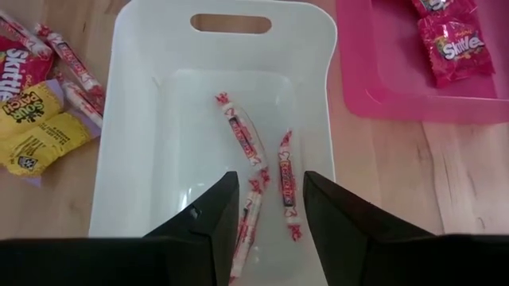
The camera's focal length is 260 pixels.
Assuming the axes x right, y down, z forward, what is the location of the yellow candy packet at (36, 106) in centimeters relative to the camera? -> [-16.3, -2.7, 19.2]
